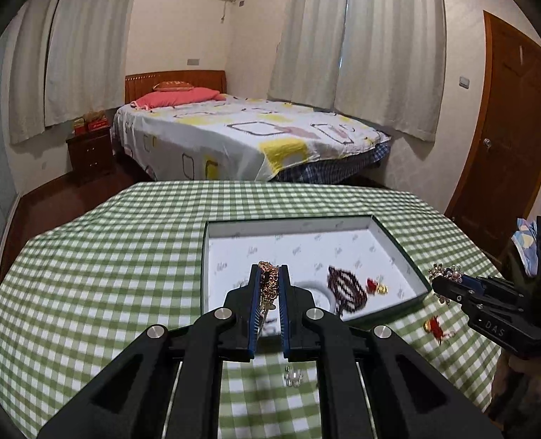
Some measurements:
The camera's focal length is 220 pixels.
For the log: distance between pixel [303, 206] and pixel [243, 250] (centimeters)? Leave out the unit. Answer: 22.5
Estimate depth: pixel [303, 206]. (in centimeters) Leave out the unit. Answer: 52.1
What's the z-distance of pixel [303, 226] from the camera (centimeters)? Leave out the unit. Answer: 39.8
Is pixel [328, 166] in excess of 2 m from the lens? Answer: no
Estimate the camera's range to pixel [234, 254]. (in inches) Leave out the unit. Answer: 13.5
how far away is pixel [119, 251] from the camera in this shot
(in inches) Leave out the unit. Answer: 12.2
